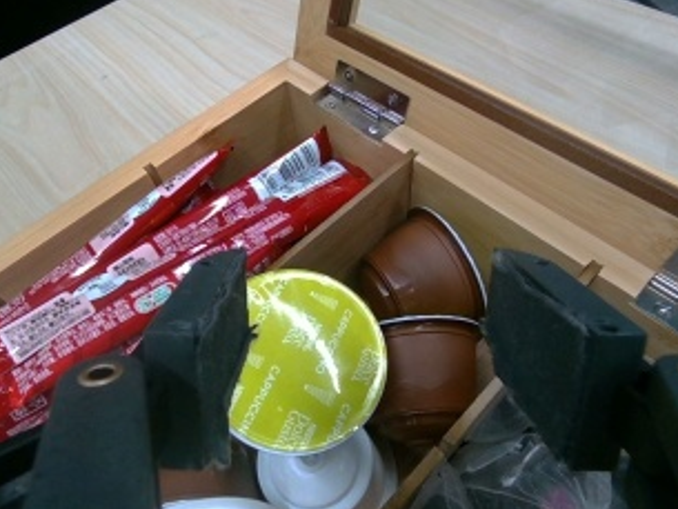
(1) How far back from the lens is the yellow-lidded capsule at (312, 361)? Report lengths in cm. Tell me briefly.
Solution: 13.5 centimetres from the camera.
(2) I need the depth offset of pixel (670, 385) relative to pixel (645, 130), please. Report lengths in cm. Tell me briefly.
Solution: I'd say -21.4 centimetres.
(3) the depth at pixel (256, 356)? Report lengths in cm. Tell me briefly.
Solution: Around 13.4 centimetres.
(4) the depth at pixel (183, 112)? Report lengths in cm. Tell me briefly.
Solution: 31.1 centimetres.
